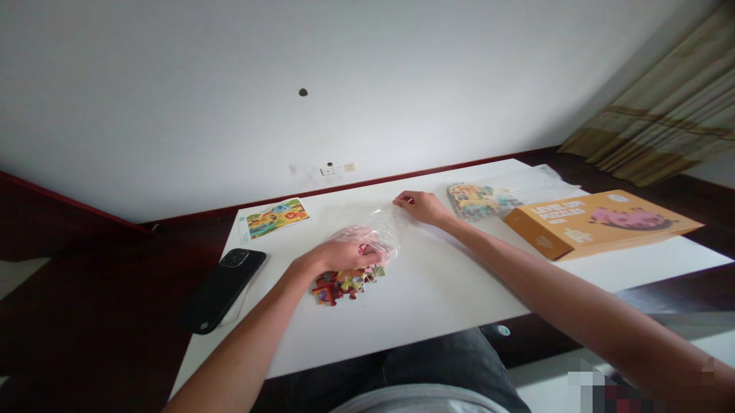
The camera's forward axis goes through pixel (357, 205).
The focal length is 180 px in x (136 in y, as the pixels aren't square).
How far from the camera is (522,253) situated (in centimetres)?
27.3

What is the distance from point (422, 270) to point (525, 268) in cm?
15.1

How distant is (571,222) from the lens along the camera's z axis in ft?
1.04

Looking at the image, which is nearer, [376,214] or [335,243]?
[335,243]

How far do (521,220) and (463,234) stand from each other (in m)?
0.14

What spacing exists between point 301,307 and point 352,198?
0.32 meters

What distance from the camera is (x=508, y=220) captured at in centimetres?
38.4

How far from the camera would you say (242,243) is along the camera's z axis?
1.423 feet

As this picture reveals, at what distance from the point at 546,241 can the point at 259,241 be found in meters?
0.59

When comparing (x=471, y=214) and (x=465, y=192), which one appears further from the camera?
(x=465, y=192)

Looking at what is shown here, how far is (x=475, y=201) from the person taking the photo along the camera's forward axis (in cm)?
41.3

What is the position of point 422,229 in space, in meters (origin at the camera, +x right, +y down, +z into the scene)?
(0.145, 0.071, 0.399)

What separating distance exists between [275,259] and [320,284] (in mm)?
128

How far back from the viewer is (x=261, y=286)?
342 millimetres

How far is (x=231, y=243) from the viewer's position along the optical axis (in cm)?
43.8

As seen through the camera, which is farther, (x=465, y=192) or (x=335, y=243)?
(x=465, y=192)

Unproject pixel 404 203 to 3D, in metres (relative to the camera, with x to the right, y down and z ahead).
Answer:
(0.106, -0.006, 0.401)

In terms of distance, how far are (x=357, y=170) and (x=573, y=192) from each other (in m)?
1.15

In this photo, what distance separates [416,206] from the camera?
37.7cm

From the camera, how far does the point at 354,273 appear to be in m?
0.31

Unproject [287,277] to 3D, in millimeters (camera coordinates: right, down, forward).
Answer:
(-109, 146, 275)
